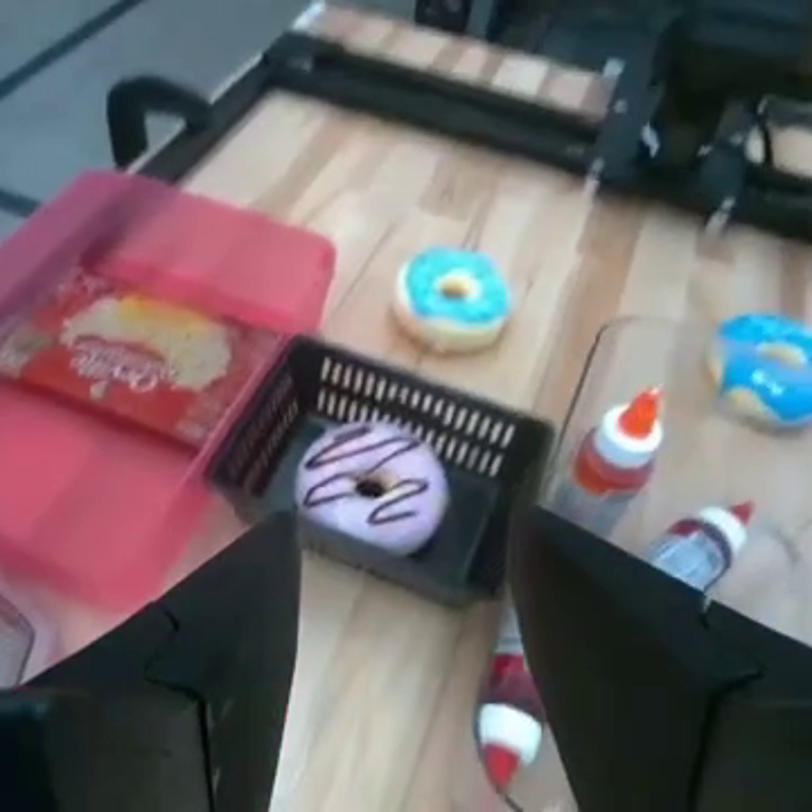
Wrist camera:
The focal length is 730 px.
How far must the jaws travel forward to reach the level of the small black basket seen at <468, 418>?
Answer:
It's 0.292 meters.
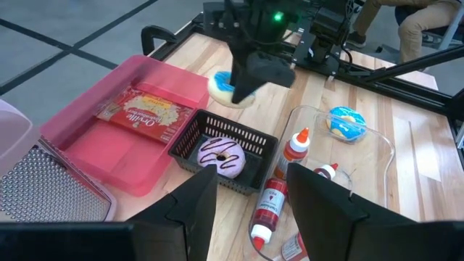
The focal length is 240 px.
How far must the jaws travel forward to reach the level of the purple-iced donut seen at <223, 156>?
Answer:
It's 0.274 meters.
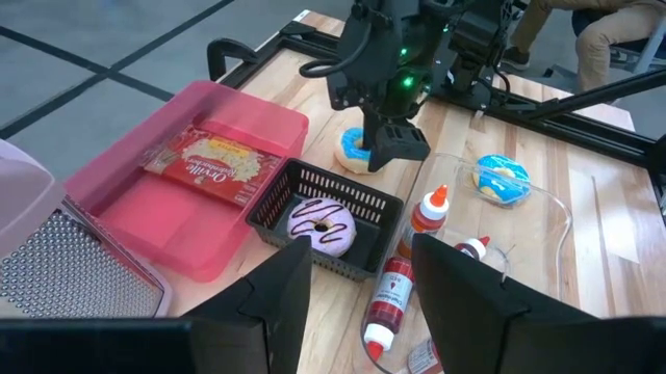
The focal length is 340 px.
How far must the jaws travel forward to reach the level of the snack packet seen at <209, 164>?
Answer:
It's 0.350 meters.
